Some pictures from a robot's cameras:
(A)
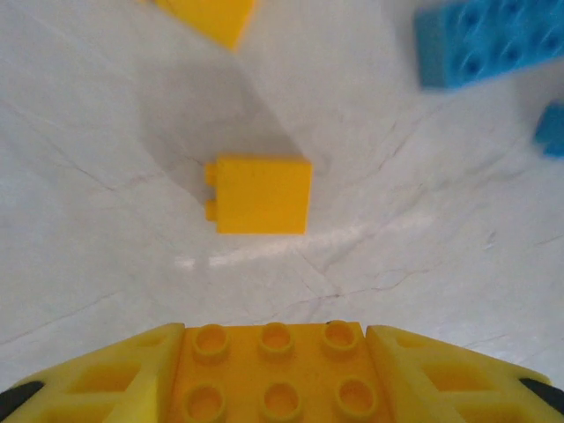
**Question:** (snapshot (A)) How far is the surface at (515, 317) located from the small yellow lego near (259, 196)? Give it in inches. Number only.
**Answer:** 7.2

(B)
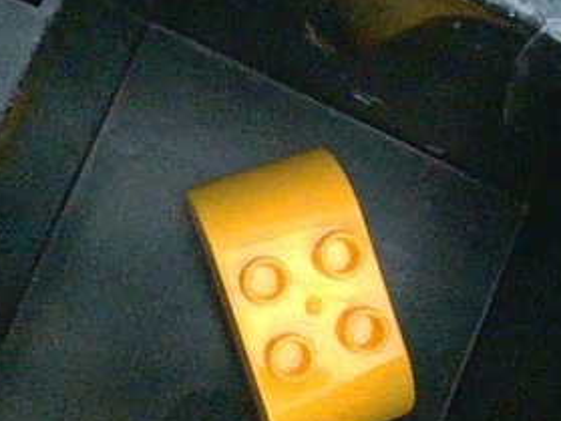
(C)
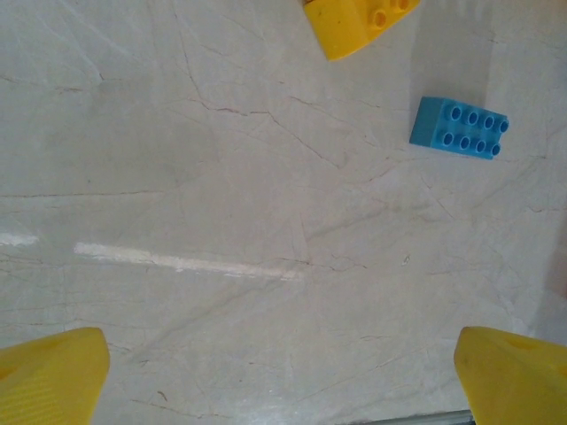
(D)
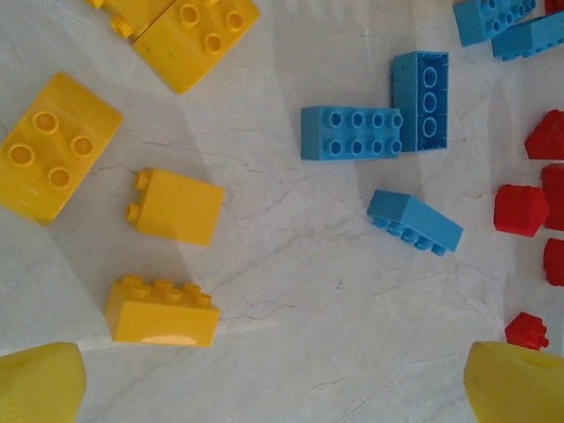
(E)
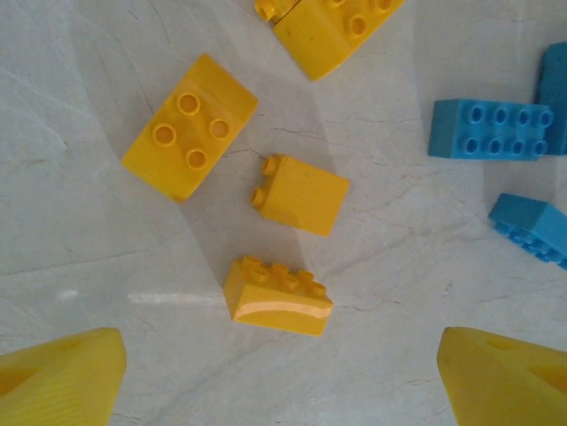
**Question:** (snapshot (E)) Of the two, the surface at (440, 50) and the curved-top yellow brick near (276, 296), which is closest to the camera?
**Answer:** curved-top yellow brick near (276, 296)

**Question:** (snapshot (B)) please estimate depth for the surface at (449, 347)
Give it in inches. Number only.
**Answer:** 7.3

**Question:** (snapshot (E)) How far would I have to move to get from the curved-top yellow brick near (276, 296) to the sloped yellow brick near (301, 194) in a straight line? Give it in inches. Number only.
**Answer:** 2.0

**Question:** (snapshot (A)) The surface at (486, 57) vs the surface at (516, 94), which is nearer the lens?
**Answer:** surface at (486, 57)

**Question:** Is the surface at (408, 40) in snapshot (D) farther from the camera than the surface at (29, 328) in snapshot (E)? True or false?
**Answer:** True.

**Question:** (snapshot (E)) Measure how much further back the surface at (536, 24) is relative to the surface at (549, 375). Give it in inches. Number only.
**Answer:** 5.2

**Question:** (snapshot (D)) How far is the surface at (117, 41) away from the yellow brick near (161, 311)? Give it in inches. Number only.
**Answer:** 5.0

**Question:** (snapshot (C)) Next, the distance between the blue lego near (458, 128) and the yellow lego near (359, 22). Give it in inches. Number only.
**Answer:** 4.0

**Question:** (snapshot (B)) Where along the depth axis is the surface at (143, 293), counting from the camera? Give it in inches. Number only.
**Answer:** 6.9

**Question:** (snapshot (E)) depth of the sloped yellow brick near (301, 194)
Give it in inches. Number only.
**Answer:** 6.7

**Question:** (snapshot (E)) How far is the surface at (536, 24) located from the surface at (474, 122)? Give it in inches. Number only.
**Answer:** 3.3

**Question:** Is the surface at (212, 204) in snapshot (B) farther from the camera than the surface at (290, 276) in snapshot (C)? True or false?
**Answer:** False.

